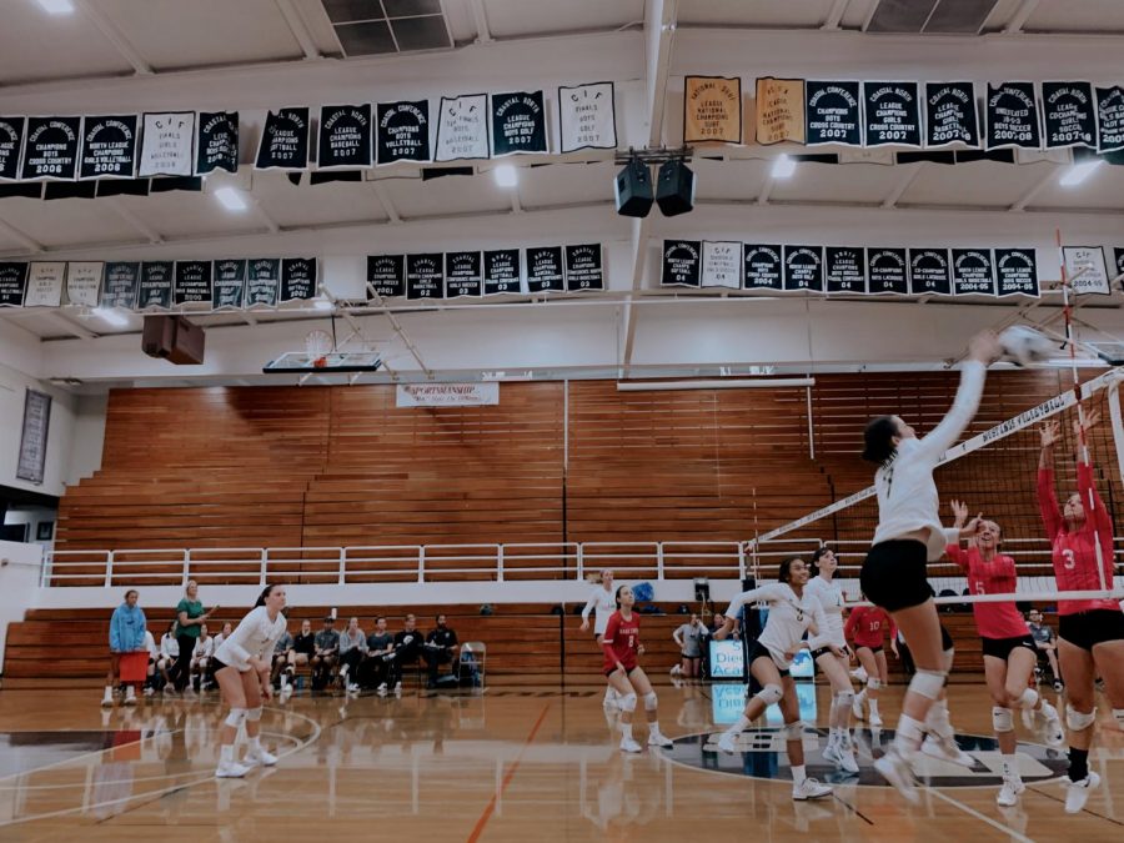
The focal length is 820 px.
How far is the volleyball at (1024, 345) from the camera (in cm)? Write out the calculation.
Edges: (999, 345), (1056, 345)
Actual size ≈ 30.4 cm
Size in the image = 1056 − 999 = 57 px
Depth = focal length × actual size ÷ size in the image = 820 × 30.4 ÷ 57 = 437.3 cm
